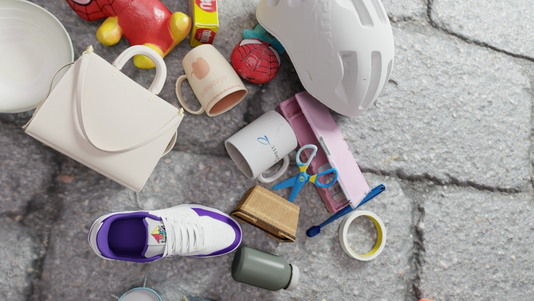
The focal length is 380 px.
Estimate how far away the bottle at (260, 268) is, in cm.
65.6
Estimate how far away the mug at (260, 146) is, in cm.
67.9
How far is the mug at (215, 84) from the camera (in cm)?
66.4
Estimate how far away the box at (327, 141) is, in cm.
70.9
